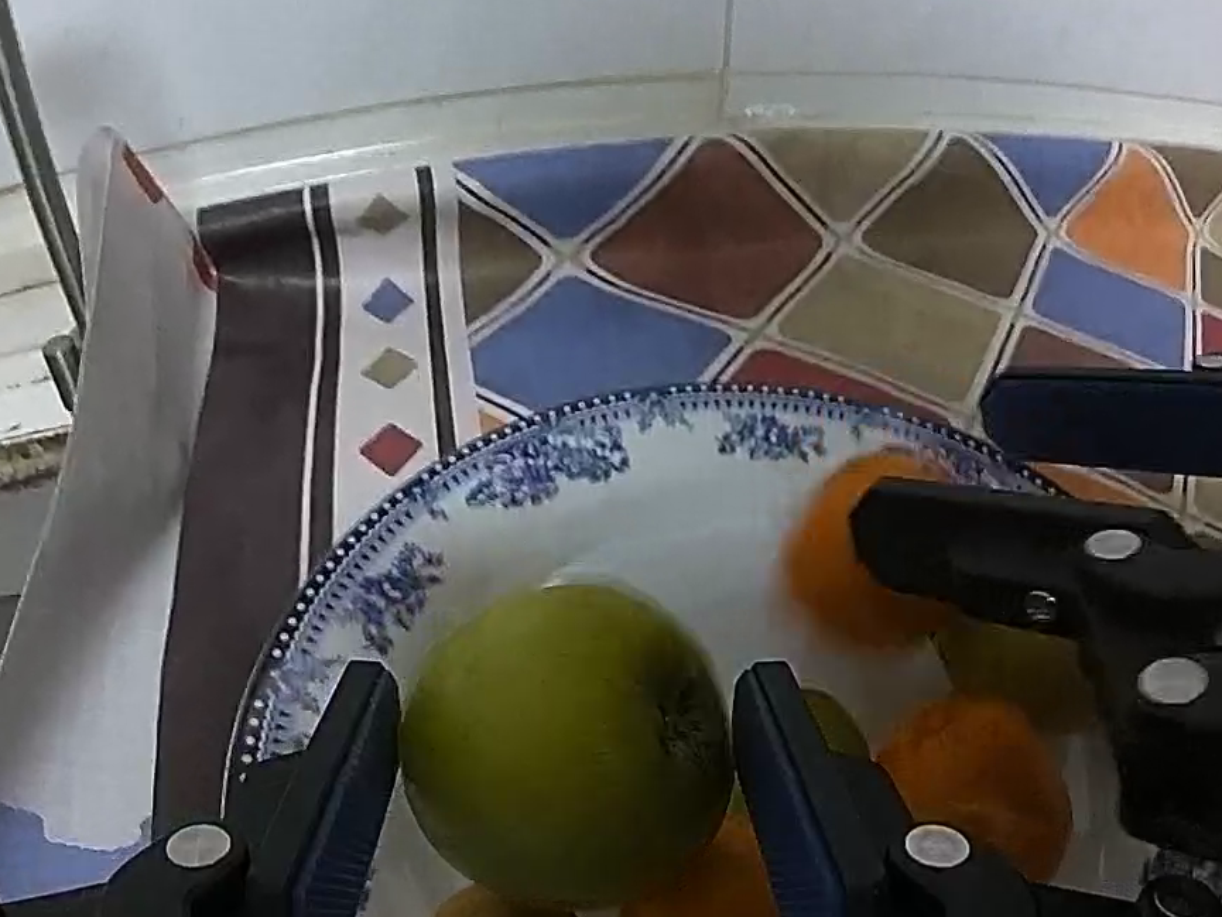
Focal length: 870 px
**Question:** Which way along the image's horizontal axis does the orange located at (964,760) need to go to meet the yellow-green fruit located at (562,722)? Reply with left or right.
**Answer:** left

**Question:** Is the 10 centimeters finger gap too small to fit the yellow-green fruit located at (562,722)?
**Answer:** No

